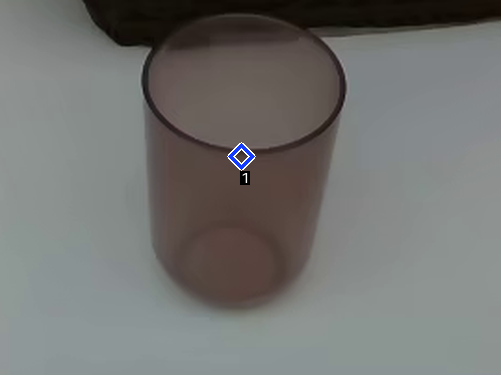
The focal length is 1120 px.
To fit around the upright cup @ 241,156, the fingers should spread 6.2 centimetres.
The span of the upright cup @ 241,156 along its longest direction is 10.9 centimetres.
